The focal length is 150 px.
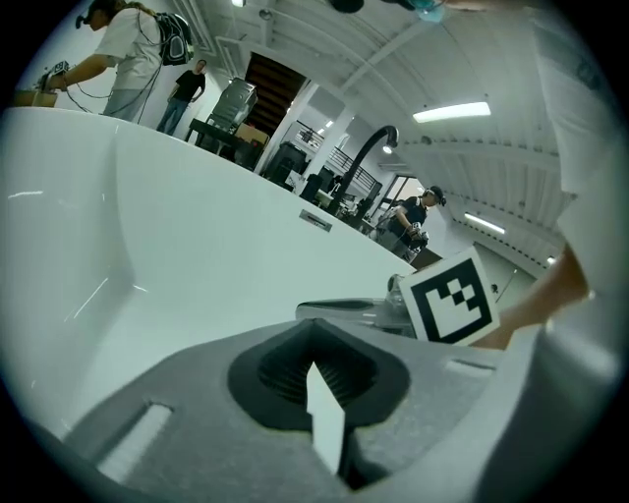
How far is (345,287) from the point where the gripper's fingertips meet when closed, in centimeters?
50.5

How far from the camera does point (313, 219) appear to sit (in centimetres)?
45.2

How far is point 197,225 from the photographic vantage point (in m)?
0.35

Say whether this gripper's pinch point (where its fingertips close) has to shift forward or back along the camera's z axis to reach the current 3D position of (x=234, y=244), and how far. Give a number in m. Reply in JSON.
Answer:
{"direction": "forward", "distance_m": 0.291}

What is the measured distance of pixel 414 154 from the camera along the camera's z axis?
2.92 m

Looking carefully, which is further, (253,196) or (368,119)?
(368,119)

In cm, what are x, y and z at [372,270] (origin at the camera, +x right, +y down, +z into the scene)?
(25.3, 8.9, 61.1)

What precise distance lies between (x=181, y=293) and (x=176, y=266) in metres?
0.10

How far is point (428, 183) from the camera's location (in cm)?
354.3

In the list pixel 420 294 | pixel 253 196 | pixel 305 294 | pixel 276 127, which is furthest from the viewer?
pixel 276 127

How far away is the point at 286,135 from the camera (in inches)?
138.80

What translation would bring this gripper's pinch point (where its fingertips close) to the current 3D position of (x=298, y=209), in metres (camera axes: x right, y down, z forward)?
(-0.054, -0.172, 0.317)

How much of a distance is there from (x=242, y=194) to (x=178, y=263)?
290 mm

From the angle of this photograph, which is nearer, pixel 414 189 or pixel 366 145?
pixel 366 145

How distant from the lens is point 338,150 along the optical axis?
7.93 metres

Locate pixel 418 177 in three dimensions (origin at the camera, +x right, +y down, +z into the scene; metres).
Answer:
(2.944, -2.057, 3.468)

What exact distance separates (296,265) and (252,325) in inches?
11.58

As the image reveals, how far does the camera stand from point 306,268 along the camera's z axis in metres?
0.50

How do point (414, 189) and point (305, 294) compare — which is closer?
point (305, 294)

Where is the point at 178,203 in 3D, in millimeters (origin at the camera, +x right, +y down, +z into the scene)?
(-367, -125, 312)

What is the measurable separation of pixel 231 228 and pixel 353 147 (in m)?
9.79

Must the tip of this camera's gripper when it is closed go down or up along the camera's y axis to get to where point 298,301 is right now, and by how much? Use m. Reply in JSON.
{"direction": "down", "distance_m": 0.139}

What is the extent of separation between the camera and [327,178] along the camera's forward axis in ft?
10.09

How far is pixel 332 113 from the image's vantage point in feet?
19.73

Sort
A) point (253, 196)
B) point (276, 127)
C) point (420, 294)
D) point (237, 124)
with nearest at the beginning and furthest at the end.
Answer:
point (420, 294) → point (253, 196) → point (237, 124) → point (276, 127)

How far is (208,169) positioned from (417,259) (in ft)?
4.77

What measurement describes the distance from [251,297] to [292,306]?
15.6cm
